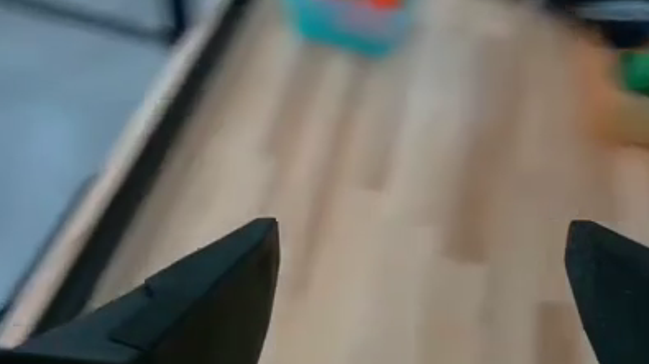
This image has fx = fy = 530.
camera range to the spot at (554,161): 19.5 in
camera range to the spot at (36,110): 63.1 in
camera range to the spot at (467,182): 18.7 in
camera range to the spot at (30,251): 53.9 in
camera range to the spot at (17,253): 53.8 in
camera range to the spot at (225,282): 3.1 in
